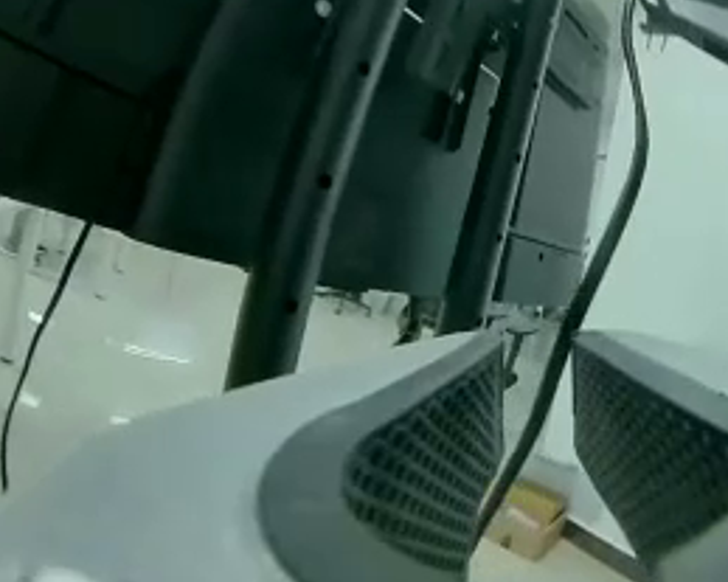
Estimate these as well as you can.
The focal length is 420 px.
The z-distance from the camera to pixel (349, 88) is 292 mm.
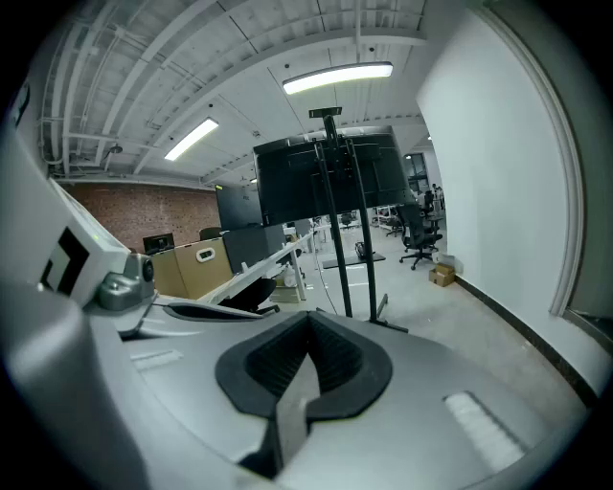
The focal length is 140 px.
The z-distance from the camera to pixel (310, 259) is 3501 mm.
